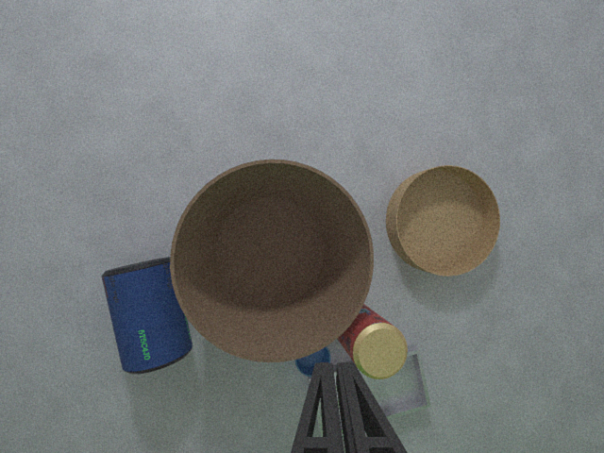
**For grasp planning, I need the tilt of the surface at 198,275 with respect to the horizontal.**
78 degrees

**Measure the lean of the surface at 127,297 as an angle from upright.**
83 degrees

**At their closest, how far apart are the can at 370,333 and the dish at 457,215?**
3.1 inches

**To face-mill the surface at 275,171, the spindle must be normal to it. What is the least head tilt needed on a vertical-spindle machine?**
81 degrees

